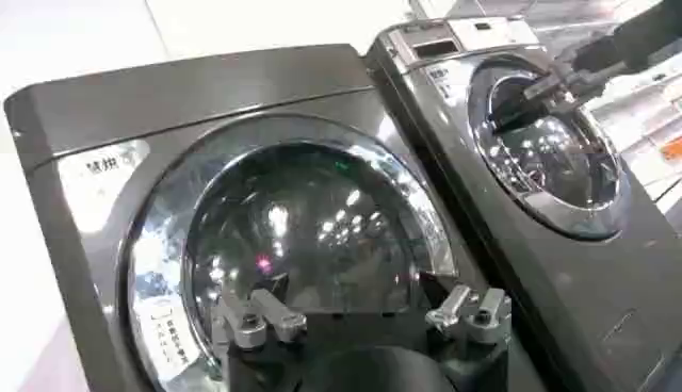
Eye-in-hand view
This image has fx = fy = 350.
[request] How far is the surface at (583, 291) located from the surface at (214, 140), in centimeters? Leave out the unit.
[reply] 78.5
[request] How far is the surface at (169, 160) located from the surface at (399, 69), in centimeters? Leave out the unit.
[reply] 53.4
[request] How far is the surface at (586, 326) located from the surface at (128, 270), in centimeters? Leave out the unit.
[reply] 82.3
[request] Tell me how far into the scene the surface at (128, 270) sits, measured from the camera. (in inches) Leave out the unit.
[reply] 18.8
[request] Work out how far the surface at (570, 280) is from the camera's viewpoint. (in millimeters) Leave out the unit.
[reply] 728
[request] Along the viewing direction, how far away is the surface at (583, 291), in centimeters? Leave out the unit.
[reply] 72.9
